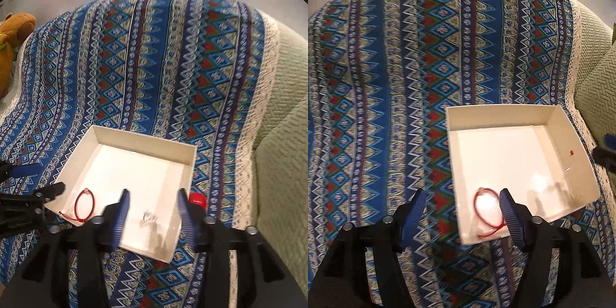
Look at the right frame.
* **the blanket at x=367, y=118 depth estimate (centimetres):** 23
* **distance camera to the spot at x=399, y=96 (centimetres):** 23
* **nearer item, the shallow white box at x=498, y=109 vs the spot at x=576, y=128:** shallow white box at x=498, y=109
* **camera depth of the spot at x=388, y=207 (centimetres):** 18
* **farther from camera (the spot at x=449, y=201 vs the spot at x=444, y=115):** spot at x=444, y=115
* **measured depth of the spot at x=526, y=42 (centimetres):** 20
